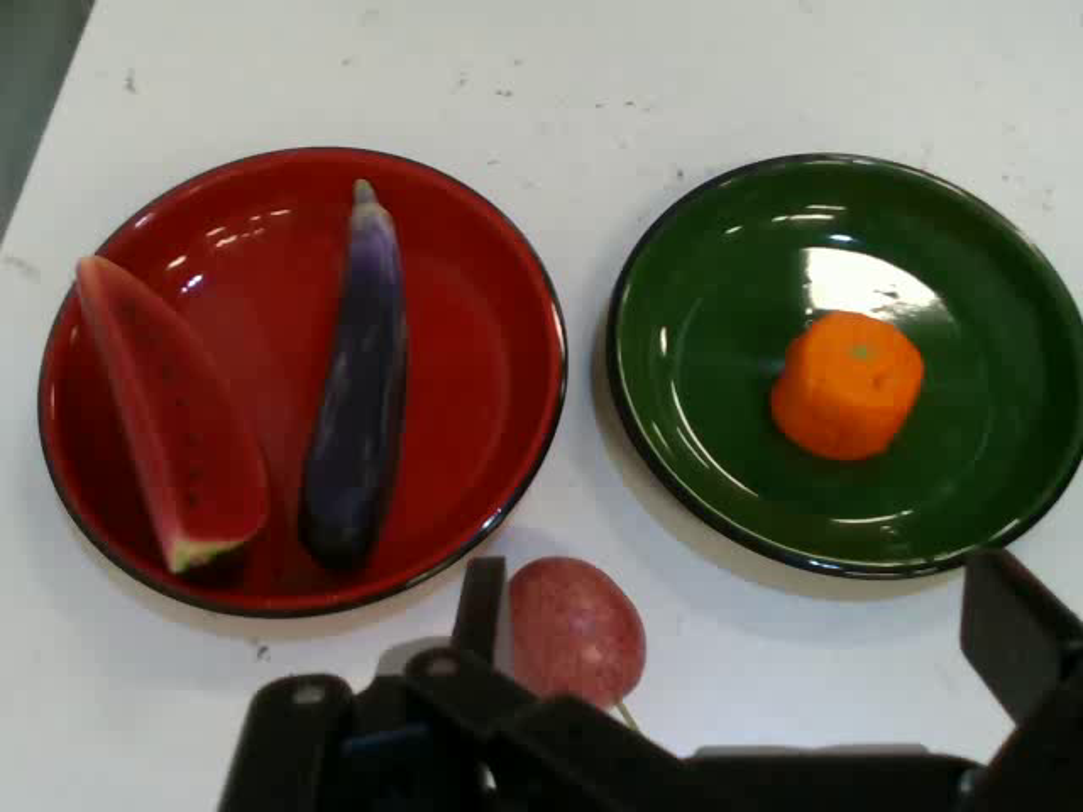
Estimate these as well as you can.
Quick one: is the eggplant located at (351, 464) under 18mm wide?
No
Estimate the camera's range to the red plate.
Approx. 534mm
